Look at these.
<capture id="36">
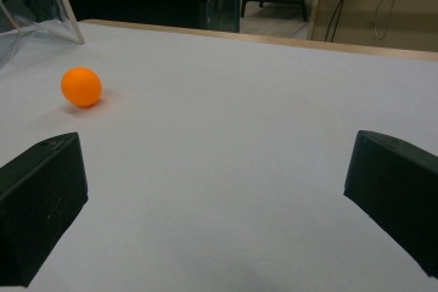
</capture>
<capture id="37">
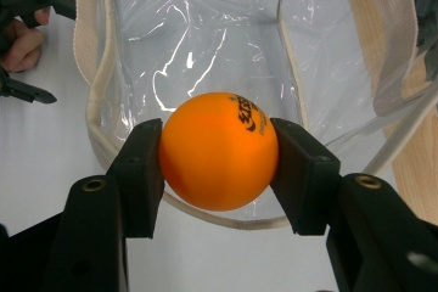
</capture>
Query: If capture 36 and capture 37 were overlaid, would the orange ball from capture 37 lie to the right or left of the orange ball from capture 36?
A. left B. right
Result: B. right
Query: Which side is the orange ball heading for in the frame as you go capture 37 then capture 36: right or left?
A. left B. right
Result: A. left
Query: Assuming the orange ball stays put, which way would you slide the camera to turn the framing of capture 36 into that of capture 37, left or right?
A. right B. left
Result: B. left
